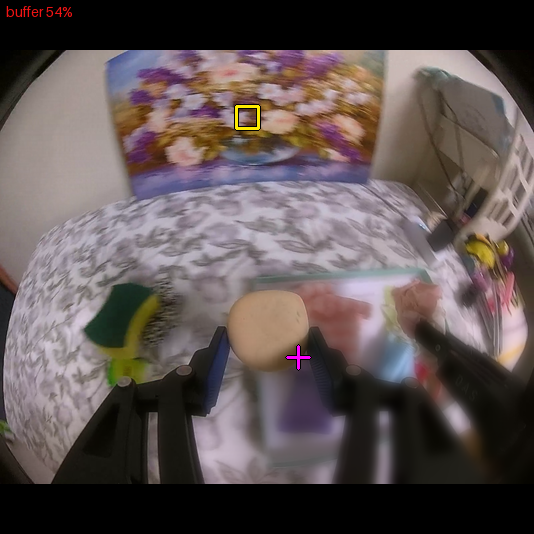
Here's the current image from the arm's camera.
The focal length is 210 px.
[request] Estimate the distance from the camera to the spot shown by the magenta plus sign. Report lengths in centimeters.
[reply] around 10.7 centimetres
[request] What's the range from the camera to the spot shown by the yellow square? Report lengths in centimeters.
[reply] around 31.0 centimetres
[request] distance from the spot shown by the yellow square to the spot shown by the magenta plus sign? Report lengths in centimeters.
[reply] around 42.0 centimetres
